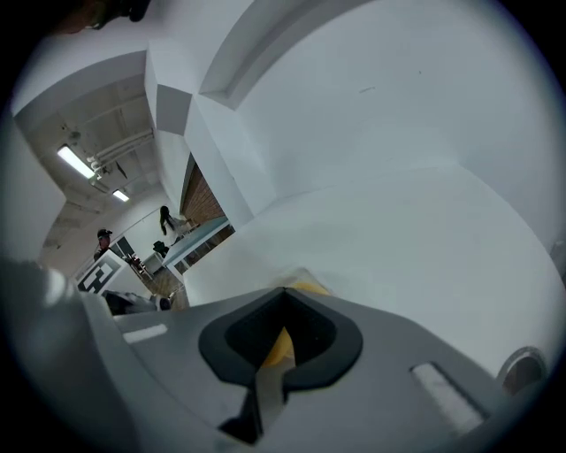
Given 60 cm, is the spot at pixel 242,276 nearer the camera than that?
yes
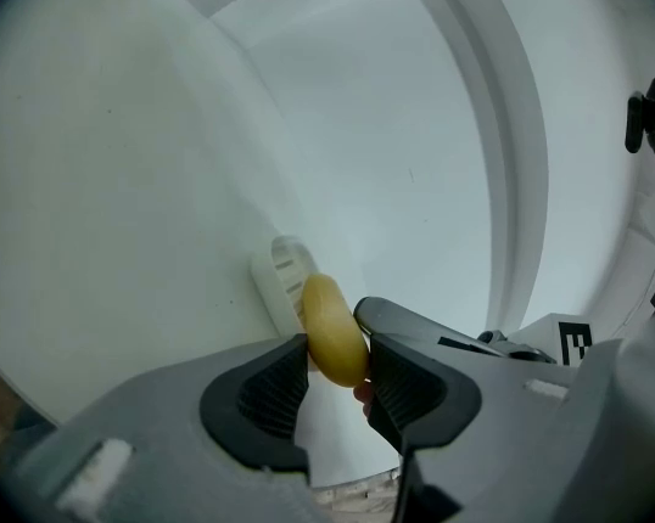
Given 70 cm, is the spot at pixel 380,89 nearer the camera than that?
yes
